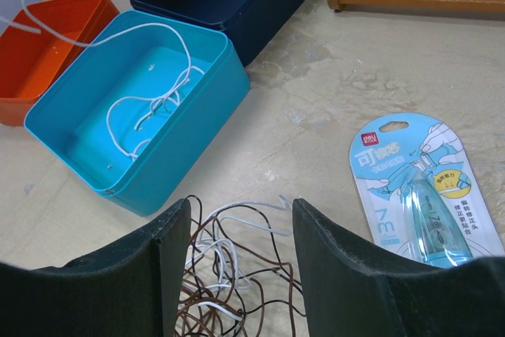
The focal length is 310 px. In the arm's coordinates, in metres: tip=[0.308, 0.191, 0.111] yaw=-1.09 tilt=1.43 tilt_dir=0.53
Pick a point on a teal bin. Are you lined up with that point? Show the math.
Teal bin: pixel (134, 66)
Where the gripper would land if it went straight down: (286, 255)
Error right in the picture ~ -0.182 m
Error up in the picture ~ 0.262 m
Picture right, in the arm's axes = (cos(yaw), sin(yaw)) = (cos(-1.09), sin(-1.09)) = (0.462, -0.887)
Picture up, in the arm's axes = (-sin(yaw), cos(yaw)) = (0.887, 0.462)
Move = error right * picture right + error up * picture up = -0.182 * (0.462, -0.887) + 0.262 * (0.887, 0.462) = (0.148, 0.282) m
Goal = tip + move = (0.308, 0.191) + (0.148, 0.282) = (0.456, 0.473) m
Length of the move = sqrt(0.148**2 + 0.282**2) = 0.318 m
Lined up (within 0.02 m)? 0.318 >= 0.02, so no
